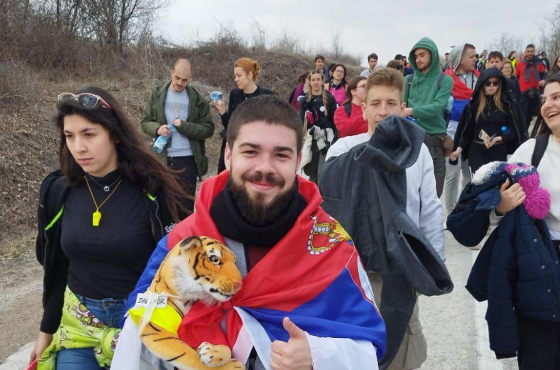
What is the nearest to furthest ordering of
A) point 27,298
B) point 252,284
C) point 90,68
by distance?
point 252,284, point 27,298, point 90,68

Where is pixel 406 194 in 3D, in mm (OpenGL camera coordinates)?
(725, -52, -3254)

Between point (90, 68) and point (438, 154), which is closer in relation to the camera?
point (438, 154)

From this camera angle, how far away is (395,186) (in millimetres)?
3213

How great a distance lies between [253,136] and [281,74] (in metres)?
25.5

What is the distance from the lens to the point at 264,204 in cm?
197

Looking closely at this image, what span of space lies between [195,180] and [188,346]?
19.5 ft

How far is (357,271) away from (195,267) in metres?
0.61

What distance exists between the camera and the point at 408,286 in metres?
3.24

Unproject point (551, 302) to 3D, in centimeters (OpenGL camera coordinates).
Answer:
(146, -63, -304)

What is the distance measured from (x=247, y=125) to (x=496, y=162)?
5.86 ft

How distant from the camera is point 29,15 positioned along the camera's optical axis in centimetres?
1800

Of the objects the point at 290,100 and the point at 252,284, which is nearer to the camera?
the point at 252,284

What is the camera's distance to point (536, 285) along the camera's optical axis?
3.04 metres

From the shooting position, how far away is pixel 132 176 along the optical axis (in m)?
2.86

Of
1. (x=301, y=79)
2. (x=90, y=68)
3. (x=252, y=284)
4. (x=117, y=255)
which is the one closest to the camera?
(x=252, y=284)

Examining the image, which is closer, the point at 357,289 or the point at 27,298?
the point at 357,289

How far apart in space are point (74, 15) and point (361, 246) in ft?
68.9

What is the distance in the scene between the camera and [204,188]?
214 centimetres

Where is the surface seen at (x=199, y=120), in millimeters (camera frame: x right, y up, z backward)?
(-1048, 845, -7279)

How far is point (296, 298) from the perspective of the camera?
6.24ft

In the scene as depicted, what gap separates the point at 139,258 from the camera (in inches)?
108

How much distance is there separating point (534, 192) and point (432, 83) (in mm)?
4075
